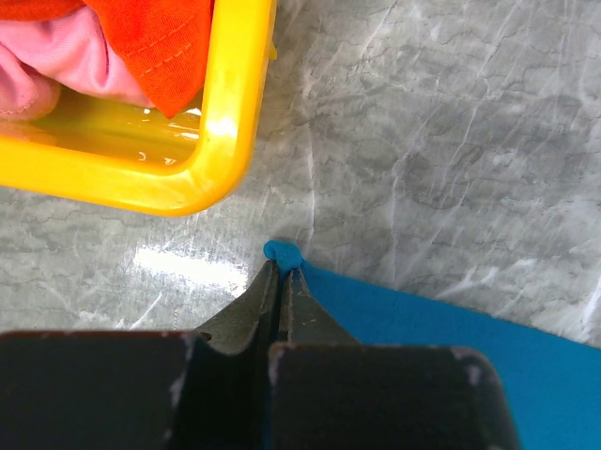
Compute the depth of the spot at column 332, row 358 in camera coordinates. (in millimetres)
Roughly 32 mm

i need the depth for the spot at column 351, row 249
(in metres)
Roughly 0.151 m

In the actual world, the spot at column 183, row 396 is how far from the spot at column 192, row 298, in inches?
Roughly 5.1 in

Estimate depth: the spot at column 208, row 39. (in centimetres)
Roughly 9.9 cm

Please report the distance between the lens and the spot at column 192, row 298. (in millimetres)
Roughly 158 mm

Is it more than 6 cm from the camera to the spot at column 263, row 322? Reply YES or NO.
YES

